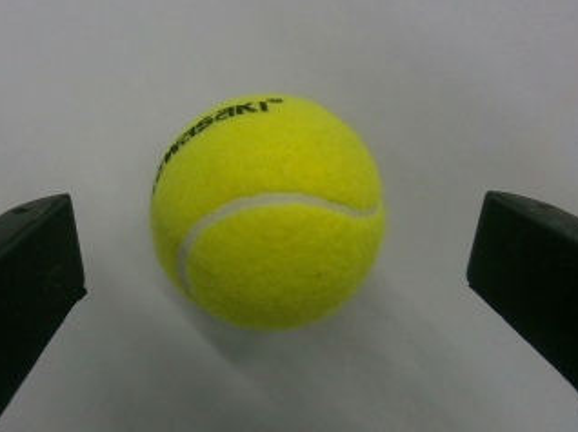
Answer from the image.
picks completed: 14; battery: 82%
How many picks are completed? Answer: 14 picks
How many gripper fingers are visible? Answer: Two gripper fingers are visible.
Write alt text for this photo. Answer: A tennis ball on a pale surface between two dark gripper jaws.
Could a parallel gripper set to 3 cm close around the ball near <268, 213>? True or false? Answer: False.
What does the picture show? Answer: A yellow-green tennis ball with a white seam and black lettering rests on a plain grey-white surface between two dark gripper fingers.
